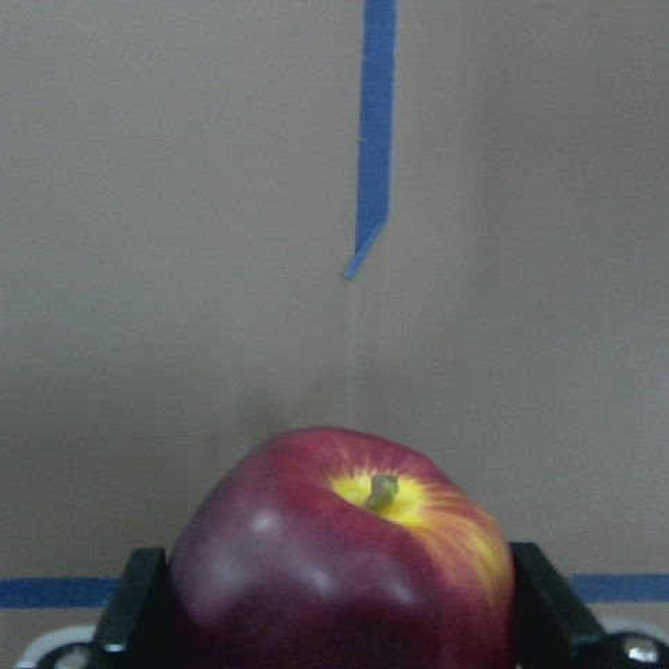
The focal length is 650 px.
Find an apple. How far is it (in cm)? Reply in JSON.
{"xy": [335, 554], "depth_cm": 12.9}
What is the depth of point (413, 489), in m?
0.152
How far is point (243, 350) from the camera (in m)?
0.205
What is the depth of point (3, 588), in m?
0.213
